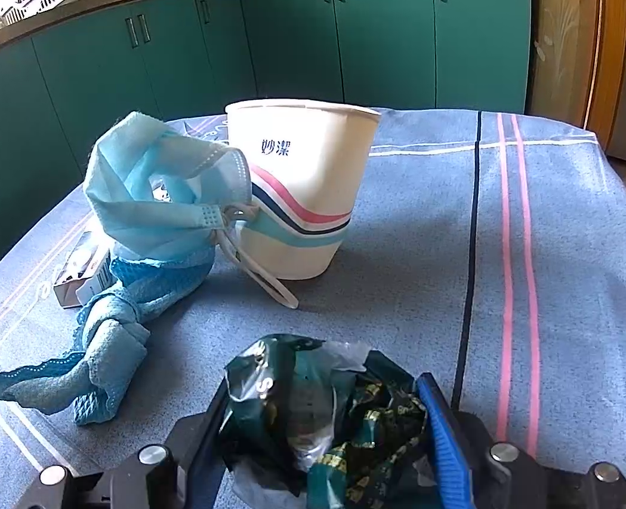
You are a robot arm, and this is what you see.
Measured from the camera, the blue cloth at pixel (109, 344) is 14.5 cm away.
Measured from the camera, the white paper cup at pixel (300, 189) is 16.8 cm away.
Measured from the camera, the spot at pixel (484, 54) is 129.7 cm away.
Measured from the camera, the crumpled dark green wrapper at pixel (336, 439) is 8.5 cm away.
